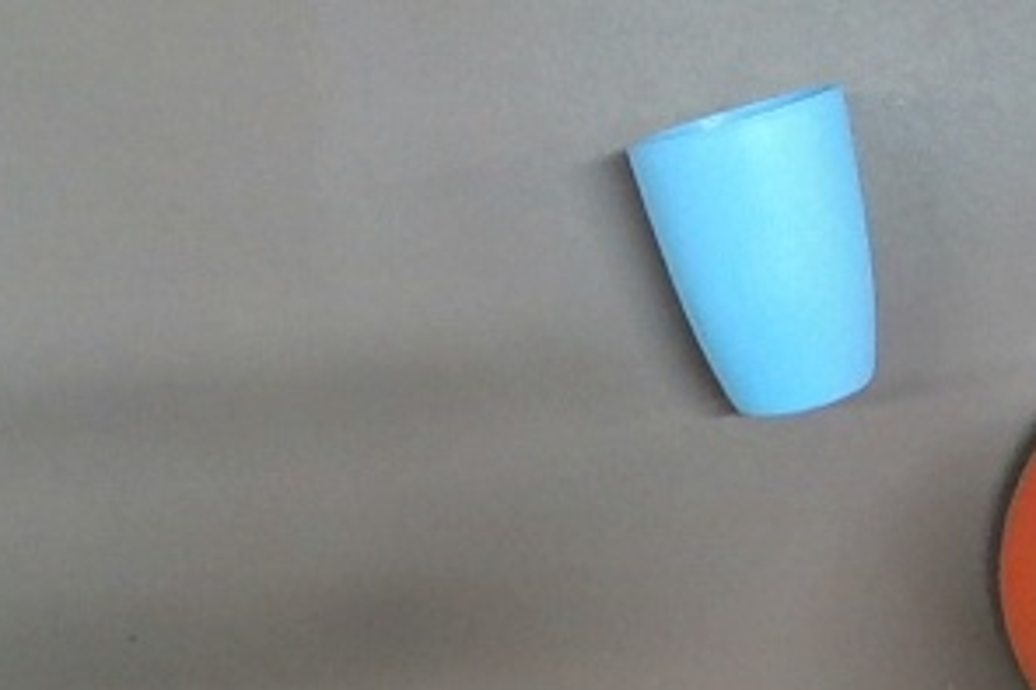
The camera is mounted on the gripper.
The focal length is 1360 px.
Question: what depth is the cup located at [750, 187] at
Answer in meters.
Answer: 0.458 m.

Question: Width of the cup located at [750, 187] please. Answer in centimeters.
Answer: 6.9 cm.

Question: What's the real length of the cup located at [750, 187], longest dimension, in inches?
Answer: 4.3 in.

